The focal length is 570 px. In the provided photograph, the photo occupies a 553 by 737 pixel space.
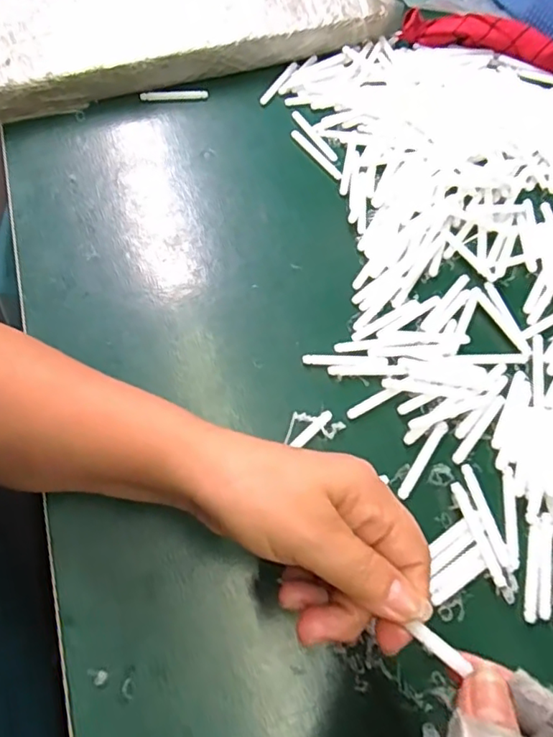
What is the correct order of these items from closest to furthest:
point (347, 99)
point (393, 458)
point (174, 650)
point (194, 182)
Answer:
point (174, 650)
point (393, 458)
point (194, 182)
point (347, 99)

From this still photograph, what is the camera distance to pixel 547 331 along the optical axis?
0.443 m

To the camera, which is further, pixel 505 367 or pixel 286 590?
pixel 505 367

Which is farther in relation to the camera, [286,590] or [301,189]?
[301,189]

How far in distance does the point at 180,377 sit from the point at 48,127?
9.72 inches

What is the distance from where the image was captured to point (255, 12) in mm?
457

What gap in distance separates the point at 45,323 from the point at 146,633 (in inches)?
7.90

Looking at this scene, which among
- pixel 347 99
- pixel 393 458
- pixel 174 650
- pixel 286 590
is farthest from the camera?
pixel 347 99

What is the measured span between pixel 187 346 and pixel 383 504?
176 millimetres

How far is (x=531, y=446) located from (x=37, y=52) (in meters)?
0.467

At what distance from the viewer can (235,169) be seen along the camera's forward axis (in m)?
0.449

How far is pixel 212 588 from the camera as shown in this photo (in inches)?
13.98

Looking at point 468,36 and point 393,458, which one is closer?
point 393,458

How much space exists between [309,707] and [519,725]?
4.93 inches

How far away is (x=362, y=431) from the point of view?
1.302ft

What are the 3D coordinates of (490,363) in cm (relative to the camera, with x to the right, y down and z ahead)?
(14.9, -0.7, 42.7)

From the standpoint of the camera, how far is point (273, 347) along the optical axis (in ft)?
1.331

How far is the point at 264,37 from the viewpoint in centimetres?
45.9

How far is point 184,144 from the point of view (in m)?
0.448

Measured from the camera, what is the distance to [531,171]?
48.2 cm

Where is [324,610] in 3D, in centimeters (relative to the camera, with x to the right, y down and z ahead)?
(2.0, 11.0, 29.3)

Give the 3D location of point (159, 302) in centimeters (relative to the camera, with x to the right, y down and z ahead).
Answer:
(-8.5, -4.9, 40.0)

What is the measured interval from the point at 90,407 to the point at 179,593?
0.126 meters
